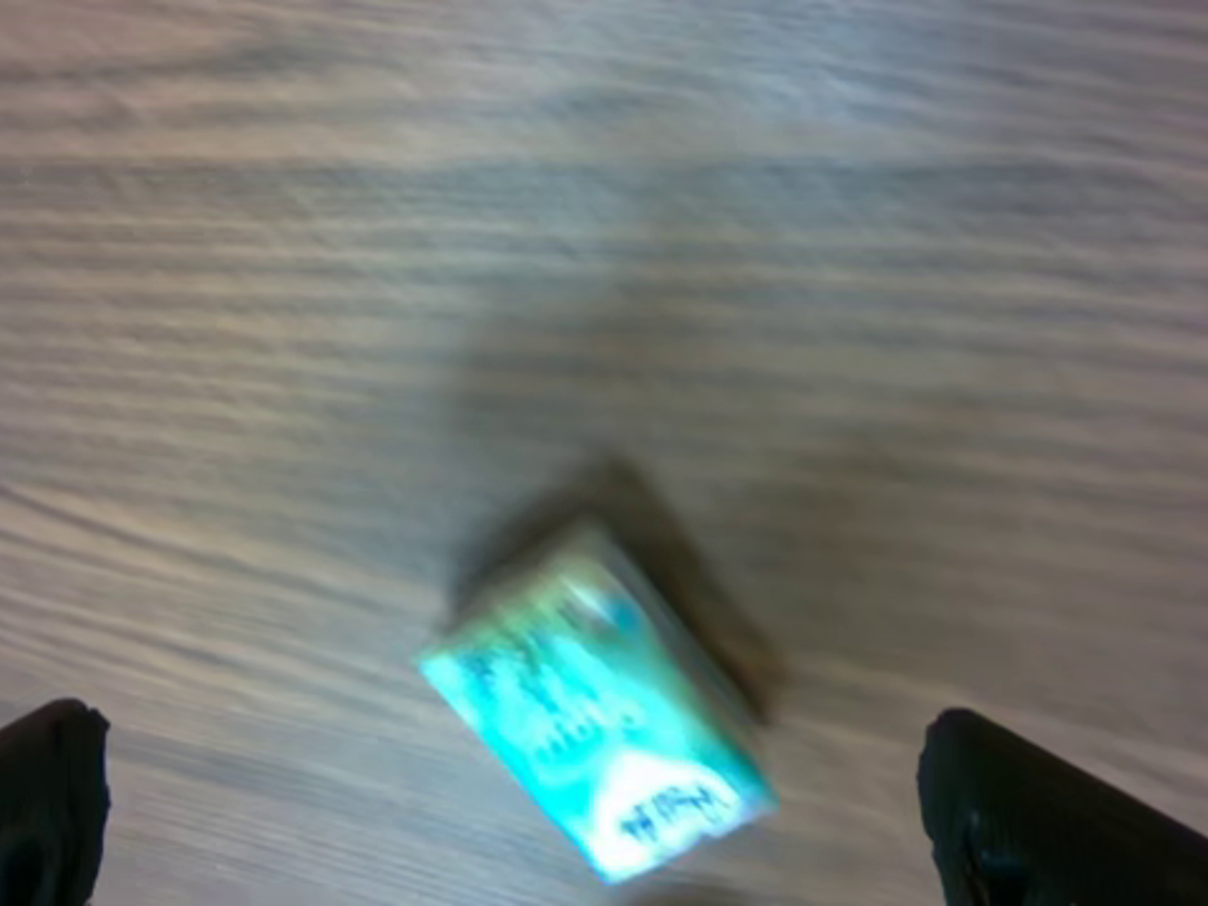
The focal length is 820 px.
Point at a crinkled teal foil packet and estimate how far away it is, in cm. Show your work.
Location: (575, 675)
Edges: (524, 787), (694, 645)
Size in pixels = sqrt((694 - 524)^2 + (787 - 645)^2) = 222 px
Physical size ≈ 5.1 cm
Depth = focal length * physical size / size in pixels = 820 * 5.1 / 222 = 18.8 cm
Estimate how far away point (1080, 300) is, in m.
0.166
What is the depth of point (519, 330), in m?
0.186
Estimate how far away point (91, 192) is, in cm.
19.2
